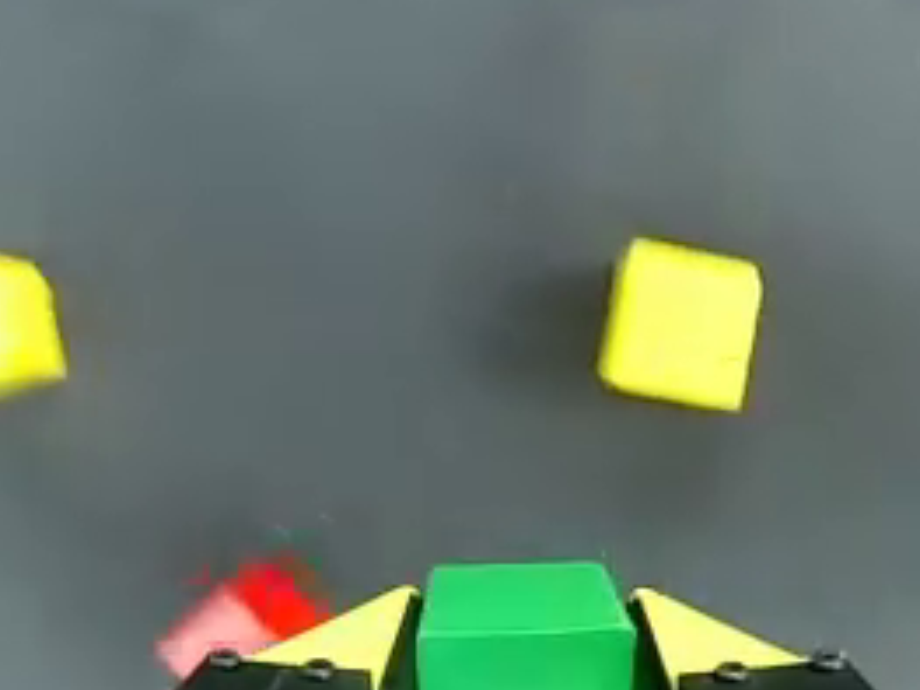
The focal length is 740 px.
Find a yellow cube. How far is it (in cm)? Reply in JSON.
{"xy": [687, 306], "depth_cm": 15.7}
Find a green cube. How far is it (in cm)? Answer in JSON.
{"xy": [526, 656], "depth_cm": 9.0}
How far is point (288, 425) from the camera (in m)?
0.186
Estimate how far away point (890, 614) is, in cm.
18.0
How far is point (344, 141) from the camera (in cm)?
19.1
